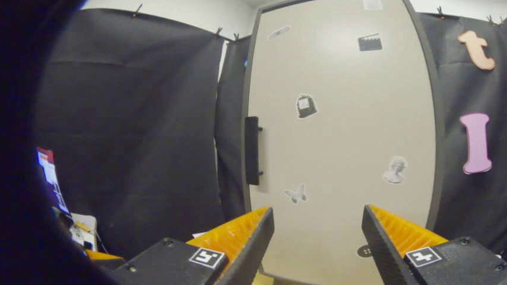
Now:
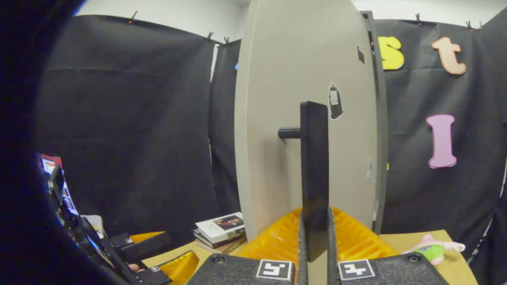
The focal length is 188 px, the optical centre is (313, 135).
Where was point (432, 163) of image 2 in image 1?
[467, 168]
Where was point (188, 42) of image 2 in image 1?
[195, 37]
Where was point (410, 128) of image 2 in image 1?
[444, 129]
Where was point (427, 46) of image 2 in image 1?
[453, 40]
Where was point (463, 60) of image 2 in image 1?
[491, 55]
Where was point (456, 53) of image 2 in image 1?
[483, 47]
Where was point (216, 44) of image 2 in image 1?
[225, 40]
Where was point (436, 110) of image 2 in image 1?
[470, 108]
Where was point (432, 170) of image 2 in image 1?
[466, 175]
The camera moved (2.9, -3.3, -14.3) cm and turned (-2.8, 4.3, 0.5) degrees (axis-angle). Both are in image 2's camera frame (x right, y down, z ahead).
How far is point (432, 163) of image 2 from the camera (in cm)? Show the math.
Same point in image 1: (467, 168)
Lens distortion: too large to triangulate
Depth by eye ~ 86.2 cm
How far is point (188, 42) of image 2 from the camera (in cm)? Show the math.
Same point in image 1: (195, 37)
Lens distortion: too large to triangulate
Depth by eye ~ 97.7 cm
